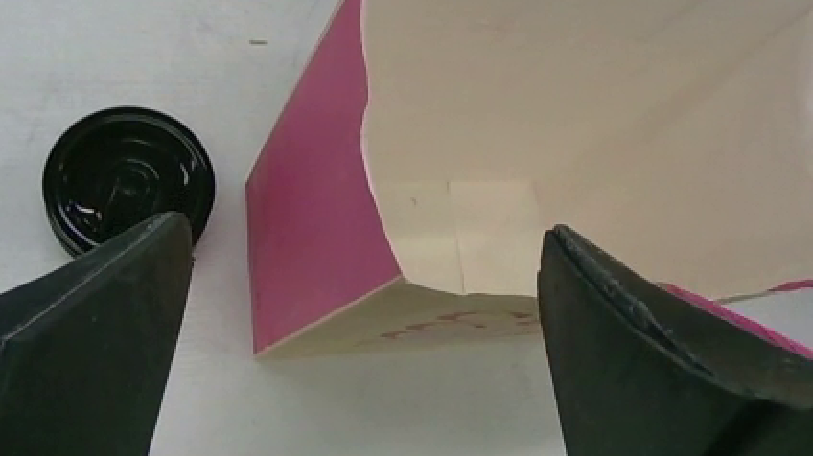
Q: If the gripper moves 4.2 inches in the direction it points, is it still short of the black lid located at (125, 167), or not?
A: yep
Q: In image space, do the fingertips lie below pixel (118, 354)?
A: nope
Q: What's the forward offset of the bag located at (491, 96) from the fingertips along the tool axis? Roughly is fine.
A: 7 inches
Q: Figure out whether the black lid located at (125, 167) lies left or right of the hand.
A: left
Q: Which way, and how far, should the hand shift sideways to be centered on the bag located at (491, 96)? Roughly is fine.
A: right by 2 inches
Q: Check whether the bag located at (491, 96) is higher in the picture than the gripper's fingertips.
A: yep
